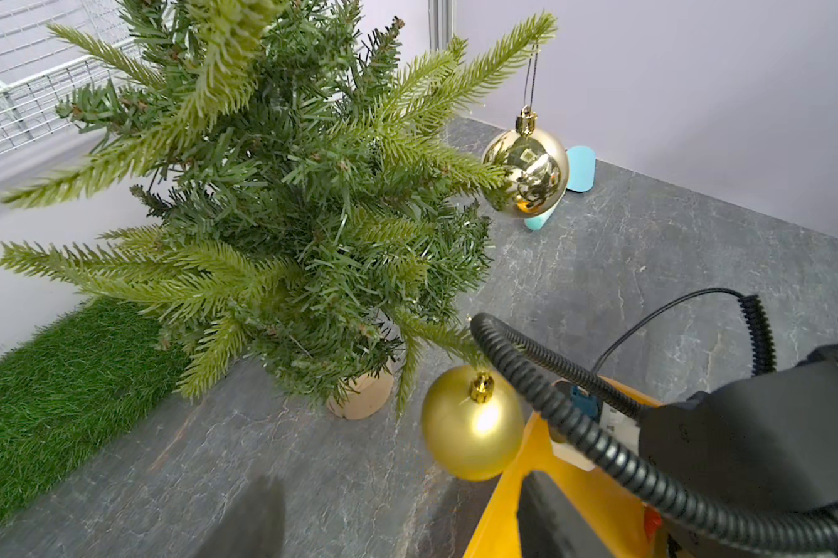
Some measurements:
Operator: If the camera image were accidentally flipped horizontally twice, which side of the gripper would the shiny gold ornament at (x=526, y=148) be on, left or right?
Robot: Right
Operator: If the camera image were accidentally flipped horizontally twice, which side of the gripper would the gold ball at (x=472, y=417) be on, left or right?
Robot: Right
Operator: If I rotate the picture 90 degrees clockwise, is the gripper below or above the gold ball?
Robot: Above
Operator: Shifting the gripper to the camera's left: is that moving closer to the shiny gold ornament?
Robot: No
